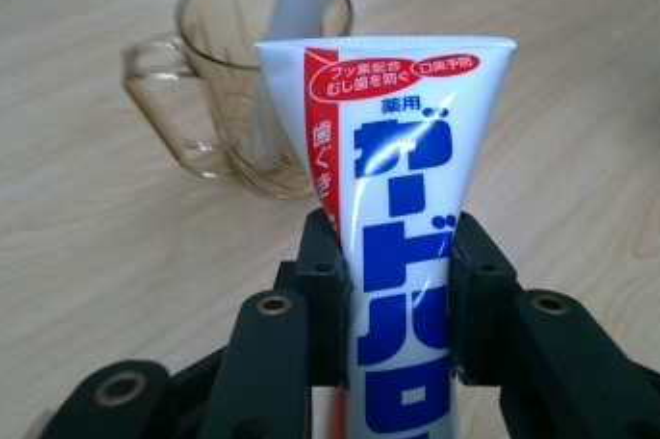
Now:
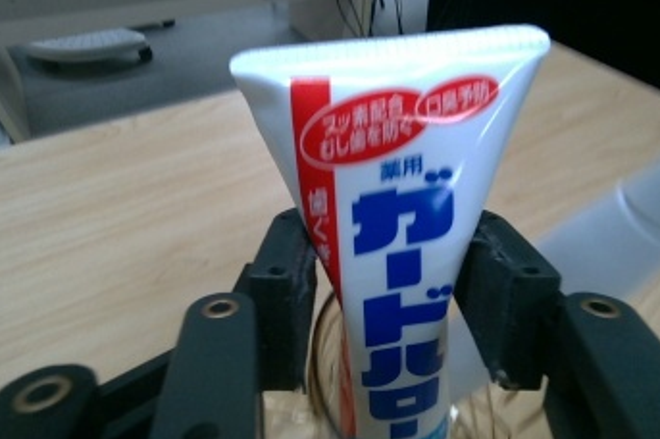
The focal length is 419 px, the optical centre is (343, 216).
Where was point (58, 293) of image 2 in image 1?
out of view
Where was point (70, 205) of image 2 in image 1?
out of view
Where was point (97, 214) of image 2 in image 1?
[17, 77]
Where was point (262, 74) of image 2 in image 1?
moved
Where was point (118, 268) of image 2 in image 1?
[48, 122]
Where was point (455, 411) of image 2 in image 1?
hidden
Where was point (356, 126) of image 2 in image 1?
moved
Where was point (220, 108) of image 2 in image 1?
out of view
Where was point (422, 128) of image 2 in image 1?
moved
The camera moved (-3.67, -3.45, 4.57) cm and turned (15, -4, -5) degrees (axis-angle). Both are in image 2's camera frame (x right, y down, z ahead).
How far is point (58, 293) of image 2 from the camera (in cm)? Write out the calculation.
Same point in image 1: out of view, so can't triangulate
Depth ~ 23.6 cm
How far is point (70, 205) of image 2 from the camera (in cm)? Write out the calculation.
Same point in image 1: out of view, so can't triangulate
Depth ~ 28.5 cm
